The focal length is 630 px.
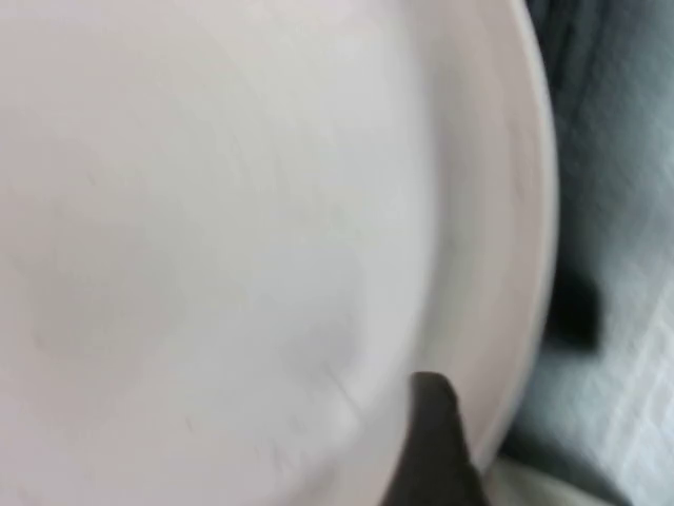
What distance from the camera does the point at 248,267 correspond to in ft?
0.485

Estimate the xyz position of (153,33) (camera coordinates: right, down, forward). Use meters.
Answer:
(-0.039, -0.049, 0.138)

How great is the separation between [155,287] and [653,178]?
0.112m

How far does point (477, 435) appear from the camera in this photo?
0.468ft

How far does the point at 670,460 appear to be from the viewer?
0.146m

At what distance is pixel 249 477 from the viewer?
15.4 centimetres

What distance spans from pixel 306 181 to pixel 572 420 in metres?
0.081

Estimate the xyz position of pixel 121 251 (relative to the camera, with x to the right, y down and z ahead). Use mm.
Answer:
(-49, -2, 147)

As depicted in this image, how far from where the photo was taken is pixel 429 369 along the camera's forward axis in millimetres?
147

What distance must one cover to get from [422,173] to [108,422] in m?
0.095

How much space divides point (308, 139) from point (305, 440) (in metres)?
0.071

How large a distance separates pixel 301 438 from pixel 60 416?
0.189 ft

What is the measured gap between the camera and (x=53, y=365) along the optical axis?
0.495ft

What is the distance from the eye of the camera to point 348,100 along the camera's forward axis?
14.0cm

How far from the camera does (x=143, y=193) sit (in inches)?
5.69

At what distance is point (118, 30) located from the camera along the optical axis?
0.138m

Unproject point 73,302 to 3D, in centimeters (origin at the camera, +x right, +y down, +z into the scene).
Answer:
(-6.0, 0.9, 14.9)
